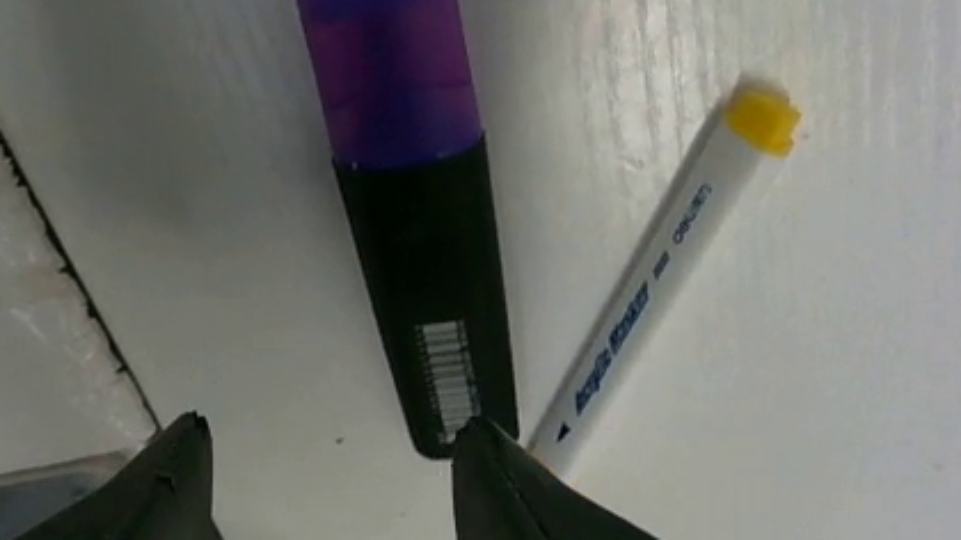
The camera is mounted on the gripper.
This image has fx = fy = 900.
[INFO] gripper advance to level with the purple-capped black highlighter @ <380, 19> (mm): 45
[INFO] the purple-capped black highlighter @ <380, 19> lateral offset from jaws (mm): right by 8
